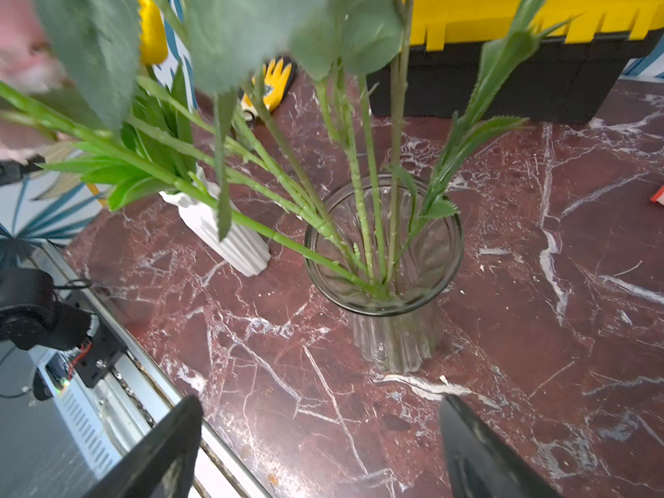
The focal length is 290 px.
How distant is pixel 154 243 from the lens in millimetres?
539

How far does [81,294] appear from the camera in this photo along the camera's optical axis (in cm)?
52.0

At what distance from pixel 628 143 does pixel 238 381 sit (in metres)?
0.608

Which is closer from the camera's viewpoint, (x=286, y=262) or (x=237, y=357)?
(x=237, y=357)

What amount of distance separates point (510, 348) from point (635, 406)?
0.339 ft

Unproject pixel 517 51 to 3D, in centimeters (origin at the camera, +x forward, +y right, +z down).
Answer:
(11.8, 7.4, -7.4)

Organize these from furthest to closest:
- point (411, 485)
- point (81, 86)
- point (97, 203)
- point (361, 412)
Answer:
point (97, 203)
point (361, 412)
point (411, 485)
point (81, 86)

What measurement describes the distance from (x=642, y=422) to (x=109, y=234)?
83.6 cm

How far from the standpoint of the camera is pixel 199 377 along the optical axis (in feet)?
1.294

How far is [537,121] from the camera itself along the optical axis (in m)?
0.458

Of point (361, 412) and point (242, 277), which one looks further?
point (242, 277)

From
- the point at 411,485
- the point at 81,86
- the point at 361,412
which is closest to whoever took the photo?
the point at 81,86

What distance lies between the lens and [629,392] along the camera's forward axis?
29.0cm

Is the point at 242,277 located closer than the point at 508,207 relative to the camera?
No

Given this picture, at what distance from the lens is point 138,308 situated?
477mm

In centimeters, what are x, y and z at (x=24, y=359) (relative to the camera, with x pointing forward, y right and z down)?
(48.0, -54.4, 18.3)

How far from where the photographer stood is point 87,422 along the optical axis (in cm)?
39.8

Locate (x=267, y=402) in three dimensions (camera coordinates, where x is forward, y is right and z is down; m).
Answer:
(0.359, -0.083, 0.180)

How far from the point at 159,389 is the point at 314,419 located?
23.5 centimetres

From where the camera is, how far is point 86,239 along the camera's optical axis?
599 millimetres

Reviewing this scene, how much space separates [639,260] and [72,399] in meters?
0.775

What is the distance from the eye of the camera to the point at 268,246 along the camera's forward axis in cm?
47.2

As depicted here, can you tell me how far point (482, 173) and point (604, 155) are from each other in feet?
0.495
